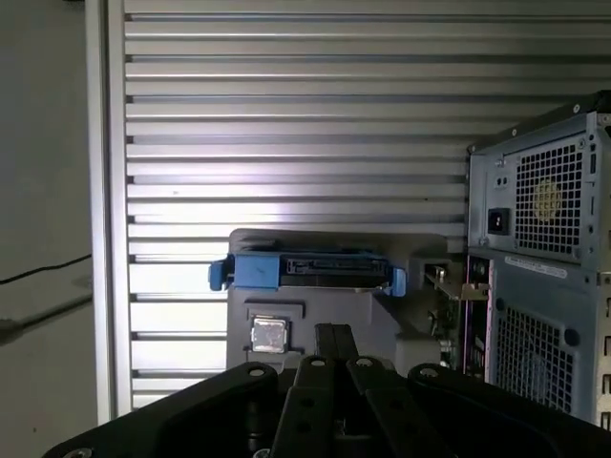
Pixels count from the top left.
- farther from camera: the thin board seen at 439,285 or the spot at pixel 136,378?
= spot at pixel 136,378
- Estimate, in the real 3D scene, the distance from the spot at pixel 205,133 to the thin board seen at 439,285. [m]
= 0.261
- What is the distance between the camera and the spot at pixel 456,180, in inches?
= 14.8
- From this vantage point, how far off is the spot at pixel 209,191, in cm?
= 37.6
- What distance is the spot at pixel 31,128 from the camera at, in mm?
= 1187
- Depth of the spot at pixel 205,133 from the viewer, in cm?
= 37.3
